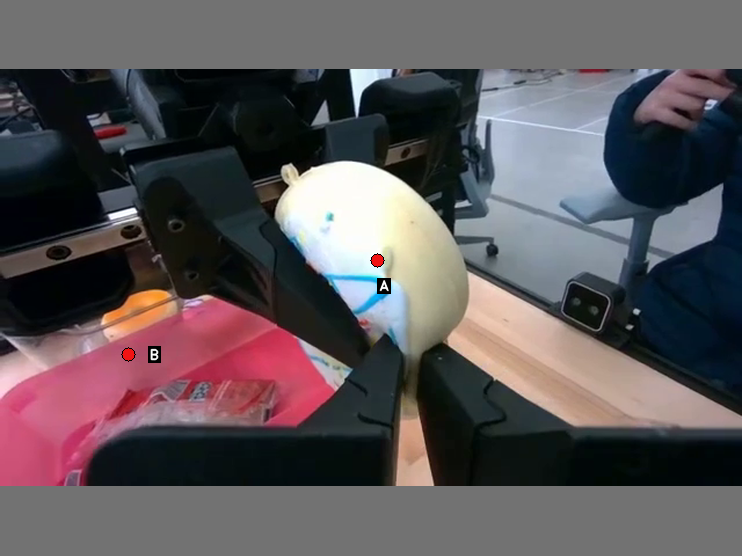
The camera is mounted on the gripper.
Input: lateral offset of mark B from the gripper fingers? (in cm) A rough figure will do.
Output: left 25 centimetres
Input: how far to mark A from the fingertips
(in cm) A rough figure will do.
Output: 3 centimetres
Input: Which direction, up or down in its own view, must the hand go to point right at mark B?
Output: down
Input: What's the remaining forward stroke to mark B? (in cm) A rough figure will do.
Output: 22 centimetres
